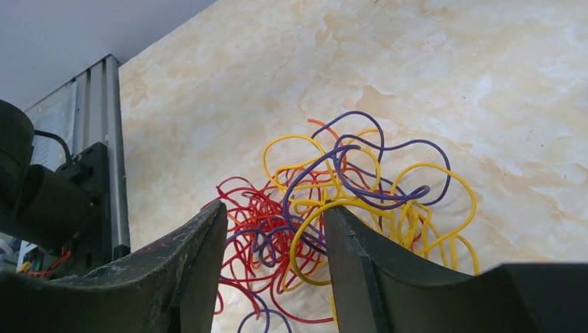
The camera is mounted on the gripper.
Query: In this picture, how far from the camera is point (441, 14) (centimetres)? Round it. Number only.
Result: 30
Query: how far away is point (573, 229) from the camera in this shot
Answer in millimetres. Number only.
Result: 178
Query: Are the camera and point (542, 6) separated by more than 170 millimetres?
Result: Yes
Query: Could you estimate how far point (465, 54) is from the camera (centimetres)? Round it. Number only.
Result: 26
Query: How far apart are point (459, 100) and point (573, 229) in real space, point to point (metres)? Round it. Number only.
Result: 0.11
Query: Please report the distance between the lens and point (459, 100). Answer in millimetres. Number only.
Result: 244
